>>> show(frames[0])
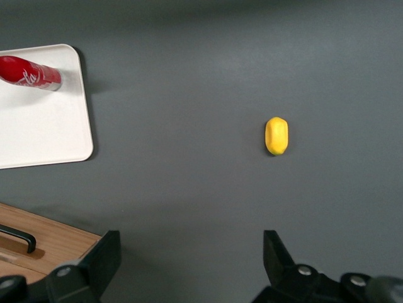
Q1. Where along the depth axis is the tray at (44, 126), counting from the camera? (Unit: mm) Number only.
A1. 565

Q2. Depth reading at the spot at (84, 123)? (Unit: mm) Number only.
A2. 563

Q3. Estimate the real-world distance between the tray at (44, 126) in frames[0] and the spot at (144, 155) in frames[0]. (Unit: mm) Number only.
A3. 243

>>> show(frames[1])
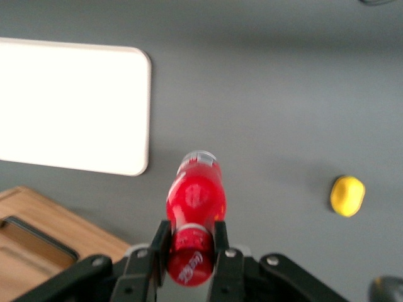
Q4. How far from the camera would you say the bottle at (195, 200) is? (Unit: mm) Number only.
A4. 170

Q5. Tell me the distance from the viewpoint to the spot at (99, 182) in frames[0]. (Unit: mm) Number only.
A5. 581

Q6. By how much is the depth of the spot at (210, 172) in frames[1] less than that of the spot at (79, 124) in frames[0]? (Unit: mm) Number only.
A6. 363

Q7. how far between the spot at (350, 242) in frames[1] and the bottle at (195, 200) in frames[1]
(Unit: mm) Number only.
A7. 523

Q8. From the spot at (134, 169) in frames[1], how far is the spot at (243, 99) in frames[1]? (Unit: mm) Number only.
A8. 279

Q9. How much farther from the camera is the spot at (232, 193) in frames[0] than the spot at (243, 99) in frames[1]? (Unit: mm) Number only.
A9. 96

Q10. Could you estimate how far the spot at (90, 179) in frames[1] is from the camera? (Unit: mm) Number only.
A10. 554

